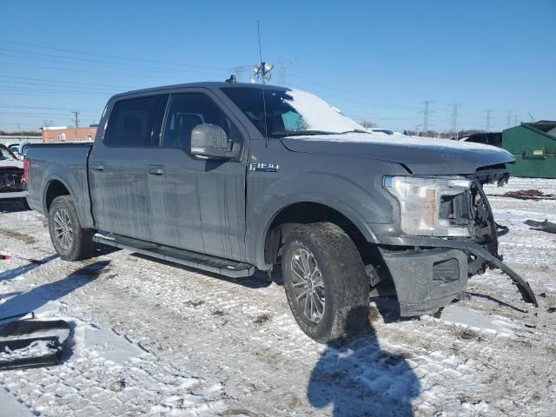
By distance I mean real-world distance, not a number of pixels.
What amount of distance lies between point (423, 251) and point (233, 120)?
1925mm

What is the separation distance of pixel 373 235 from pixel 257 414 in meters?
1.28

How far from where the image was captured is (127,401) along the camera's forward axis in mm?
2594

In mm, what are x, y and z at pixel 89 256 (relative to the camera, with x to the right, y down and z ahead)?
(-2489, 638, 5887)

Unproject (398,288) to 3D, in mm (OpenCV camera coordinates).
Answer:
(770, 514, 2848)

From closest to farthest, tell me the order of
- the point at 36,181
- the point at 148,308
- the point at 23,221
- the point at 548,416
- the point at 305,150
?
the point at 548,416 → the point at 305,150 → the point at 148,308 → the point at 36,181 → the point at 23,221

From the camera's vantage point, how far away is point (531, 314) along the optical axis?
3756 millimetres

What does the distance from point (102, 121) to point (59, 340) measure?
295 cm

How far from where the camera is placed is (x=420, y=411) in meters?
2.46

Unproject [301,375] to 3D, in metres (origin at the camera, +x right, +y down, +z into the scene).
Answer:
(0.15, 1.08, 2.87)

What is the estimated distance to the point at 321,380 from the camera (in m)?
2.80

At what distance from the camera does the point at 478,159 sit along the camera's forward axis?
2992mm

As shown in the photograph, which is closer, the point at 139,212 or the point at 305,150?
the point at 305,150

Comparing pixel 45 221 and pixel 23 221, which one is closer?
pixel 45 221

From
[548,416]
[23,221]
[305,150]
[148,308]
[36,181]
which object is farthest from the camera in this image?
[23,221]

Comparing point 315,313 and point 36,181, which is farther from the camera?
point 36,181

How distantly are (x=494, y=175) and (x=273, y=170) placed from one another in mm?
1640

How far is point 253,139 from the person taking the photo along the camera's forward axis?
3.64 meters

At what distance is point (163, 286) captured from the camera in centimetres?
470

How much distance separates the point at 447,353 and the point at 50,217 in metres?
5.22

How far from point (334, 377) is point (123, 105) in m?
3.86

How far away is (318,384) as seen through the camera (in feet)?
9.06

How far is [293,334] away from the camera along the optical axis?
3.49 m
